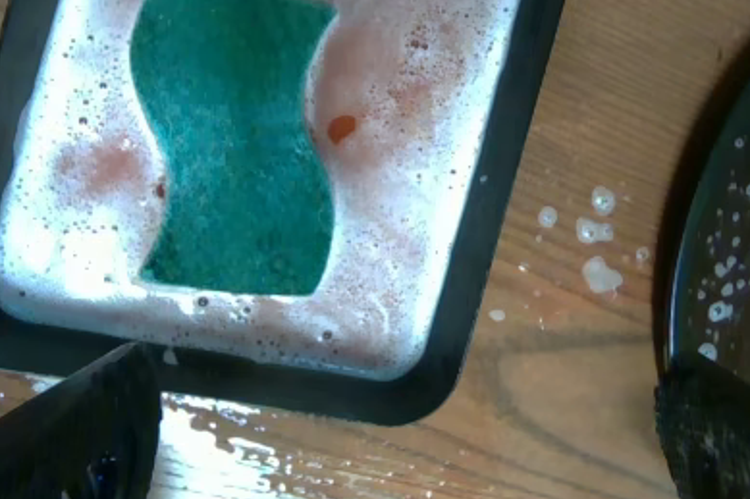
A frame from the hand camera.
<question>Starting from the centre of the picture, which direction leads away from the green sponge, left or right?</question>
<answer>Right.</answer>
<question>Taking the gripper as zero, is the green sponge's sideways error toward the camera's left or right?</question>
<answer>Left.</answer>
